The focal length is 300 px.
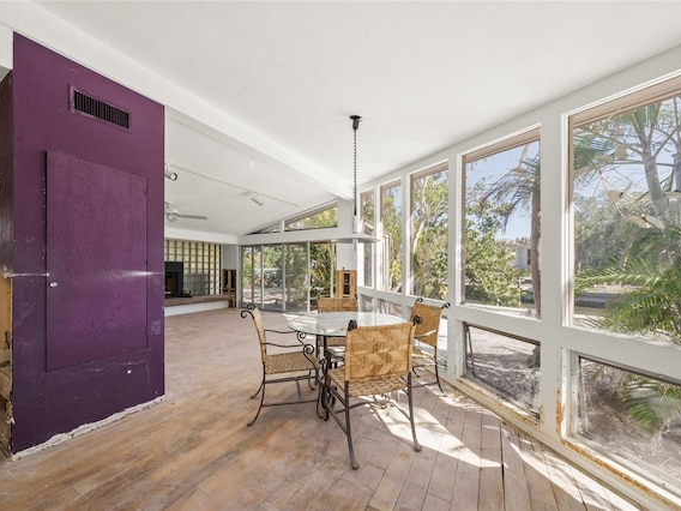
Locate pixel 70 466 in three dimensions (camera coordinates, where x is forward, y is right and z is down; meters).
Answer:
(1.88, -1.67, 1.30)

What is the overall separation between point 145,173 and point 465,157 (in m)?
3.18

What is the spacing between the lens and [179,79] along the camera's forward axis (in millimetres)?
2530

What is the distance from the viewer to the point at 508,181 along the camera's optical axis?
2.92 m

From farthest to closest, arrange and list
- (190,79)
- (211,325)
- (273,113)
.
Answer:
1. (211,325)
2. (273,113)
3. (190,79)

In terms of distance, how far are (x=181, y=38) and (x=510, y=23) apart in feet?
6.72

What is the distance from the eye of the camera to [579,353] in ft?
7.21

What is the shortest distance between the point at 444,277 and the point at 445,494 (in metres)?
2.31

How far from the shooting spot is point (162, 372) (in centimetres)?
274

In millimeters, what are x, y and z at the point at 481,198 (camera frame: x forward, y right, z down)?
(3178, 1498, -604)

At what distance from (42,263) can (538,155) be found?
3.83m

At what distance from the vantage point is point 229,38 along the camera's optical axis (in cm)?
198

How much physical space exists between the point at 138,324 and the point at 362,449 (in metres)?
2.05

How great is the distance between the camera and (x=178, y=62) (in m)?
2.29

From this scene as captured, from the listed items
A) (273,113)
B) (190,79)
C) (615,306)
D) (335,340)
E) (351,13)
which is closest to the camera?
(351,13)

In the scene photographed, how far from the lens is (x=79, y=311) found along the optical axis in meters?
2.17

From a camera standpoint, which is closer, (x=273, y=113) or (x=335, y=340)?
(x=273, y=113)

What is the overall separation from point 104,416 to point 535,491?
2999 mm

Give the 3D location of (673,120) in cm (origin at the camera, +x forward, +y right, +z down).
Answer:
(184, 206, -83)

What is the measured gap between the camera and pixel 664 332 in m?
1.79

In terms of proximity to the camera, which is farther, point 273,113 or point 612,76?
point 273,113

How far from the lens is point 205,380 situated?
3.26 metres

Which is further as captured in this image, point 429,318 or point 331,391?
point 429,318
